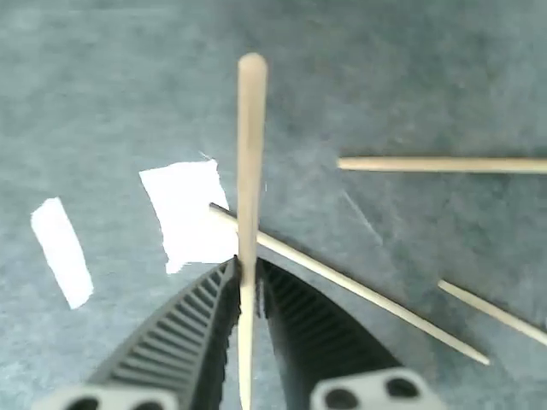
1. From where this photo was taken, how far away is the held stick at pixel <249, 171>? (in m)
0.118 m.
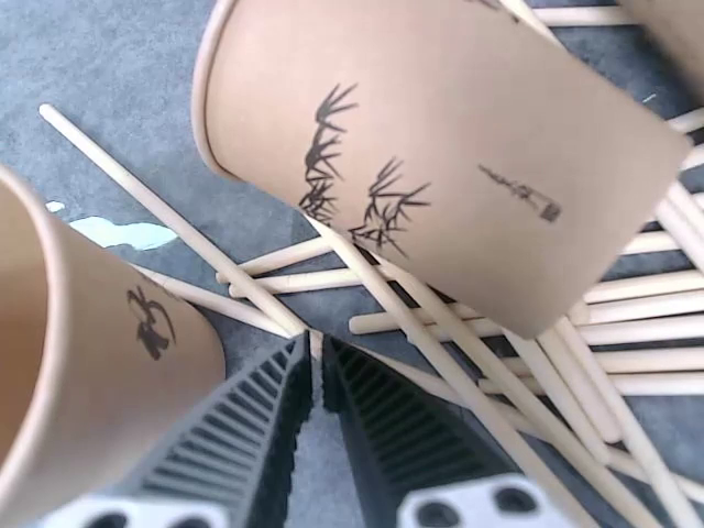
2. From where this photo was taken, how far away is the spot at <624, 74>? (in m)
0.158 m.
